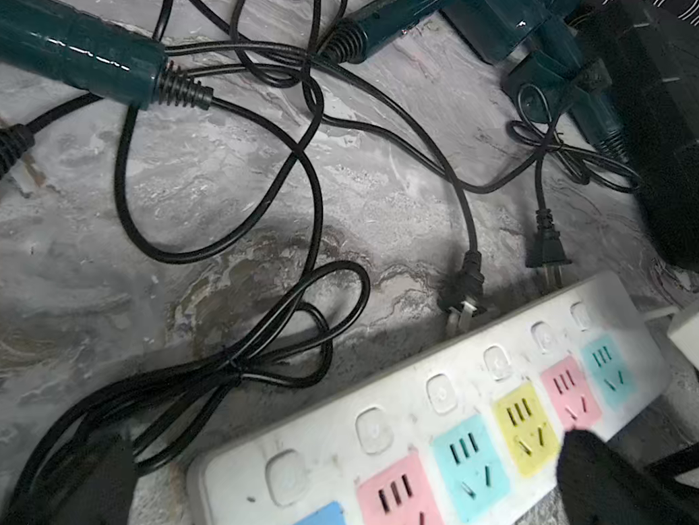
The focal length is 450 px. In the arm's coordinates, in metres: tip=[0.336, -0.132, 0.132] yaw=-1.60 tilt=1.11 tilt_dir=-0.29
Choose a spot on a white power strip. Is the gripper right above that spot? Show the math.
White power strip: pixel (347, 507)
Spot straight below the gripper: (232, 483)
Error right in the picture ≈ 0.045 m
Error up in the picture ≈ -0.007 m
Picture right, in the arm's axes = (cos(yaw), sin(yaw)) = (cos(-1.60), sin(-1.60)) = (-0.029, -1.000)
Picture up, in the arm's axes = (-sin(yaw), cos(yaw)) = (1.000, -0.029)
Move = error right · picture right + error up · picture up = 0.045 · (-0.029, -1.000) + (-0.007) · (1.000, -0.029) = (-0.008, -0.045) m
Target = tip + move = (0.336, -0.132) + (-0.008, -0.045) = (0.328, -0.177) m
Length of the move = √((-0.008)² + (-0.045)²) = 0.046 m
Lined up (within 0.02 m)? 0.046 ≥ 0.02, so no
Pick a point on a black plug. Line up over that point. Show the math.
Black plug: pixel (544, 256)
Spot straight below the gripper: (232, 483)
Error right in the picture ≈ 0.208 m
Error up in the picture ≈ 0.137 m
Picture right, in the arm's axes = (cos(yaw), sin(yaw)) = (cos(-1.60), sin(-1.60)) = (-0.029, -1.000)
Picture up, in the arm's axes = (-sin(yaw), cos(yaw)) = (1.000, -0.029)
Move = error right · picture right + error up · picture up = 0.208 · (-0.029, -1.000) + 0.137 · (1.000, -0.029) = (0.131, -0.212) m
Target = tip + move = (0.336, -0.132) + (0.131, -0.212) = (0.467, -0.344) m
Length of the move = √(0.131² + (-0.212)²) = 0.249 m
Already lined up (within 0.02 m)? 0.249 ≥ 0.02, so no
